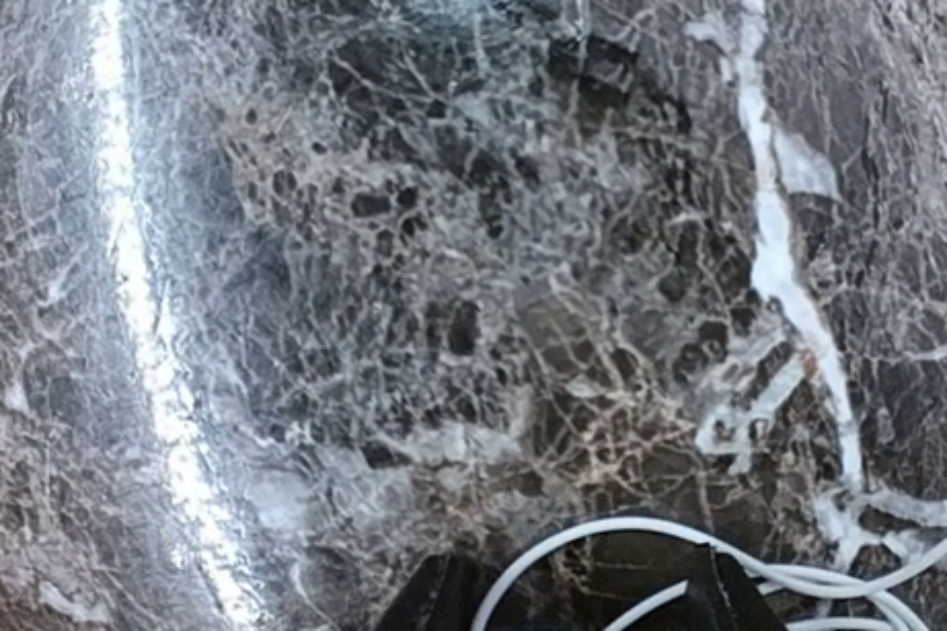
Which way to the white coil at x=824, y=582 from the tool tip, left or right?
Right.
